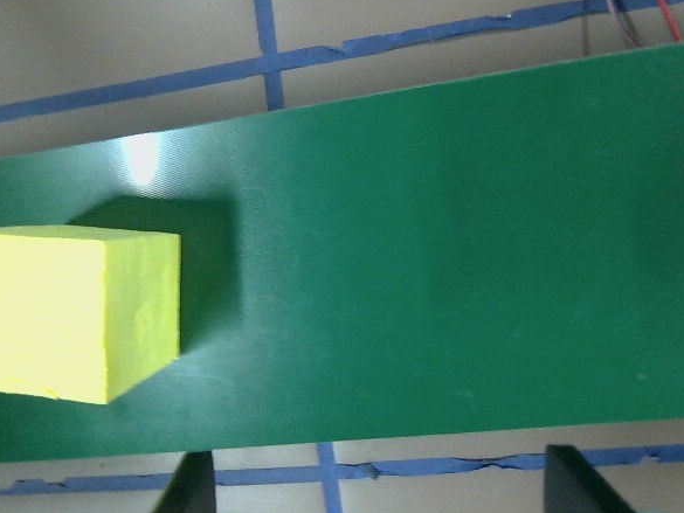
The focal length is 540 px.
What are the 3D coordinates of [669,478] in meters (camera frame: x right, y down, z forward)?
(0.180, 0.122, 0.295)

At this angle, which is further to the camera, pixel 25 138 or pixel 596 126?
pixel 25 138

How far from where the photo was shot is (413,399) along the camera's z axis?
238 millimetres

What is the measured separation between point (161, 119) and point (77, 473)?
23.5cm

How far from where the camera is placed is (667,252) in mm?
221

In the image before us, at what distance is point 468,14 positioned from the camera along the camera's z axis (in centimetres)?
29.0

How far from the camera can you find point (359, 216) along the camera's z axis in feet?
0.78

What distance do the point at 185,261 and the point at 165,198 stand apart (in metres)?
0.03

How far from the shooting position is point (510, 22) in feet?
0.94

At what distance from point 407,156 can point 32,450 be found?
0.23 metres

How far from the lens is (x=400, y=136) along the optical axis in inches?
9.15

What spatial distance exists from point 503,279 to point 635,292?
5.3 cm

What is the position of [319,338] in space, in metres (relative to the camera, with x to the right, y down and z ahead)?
(-0.010, 0.037, 0.244)

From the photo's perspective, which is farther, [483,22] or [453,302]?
[483,22]

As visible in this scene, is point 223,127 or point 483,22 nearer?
point 223,127

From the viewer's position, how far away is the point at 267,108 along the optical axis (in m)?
0.31

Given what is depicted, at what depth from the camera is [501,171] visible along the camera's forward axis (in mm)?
228

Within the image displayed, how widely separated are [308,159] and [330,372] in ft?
0.31

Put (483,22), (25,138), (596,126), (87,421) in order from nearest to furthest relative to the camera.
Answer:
1. (596,126)
2. (87,421)
3. (483,22)
4. (25,138)

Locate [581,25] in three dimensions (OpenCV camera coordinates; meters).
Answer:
(0.124, -0.120, 0.282)

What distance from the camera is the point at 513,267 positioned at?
23.0cm

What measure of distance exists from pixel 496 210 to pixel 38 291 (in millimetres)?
183

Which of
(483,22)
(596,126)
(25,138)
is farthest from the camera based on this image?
(25,138)
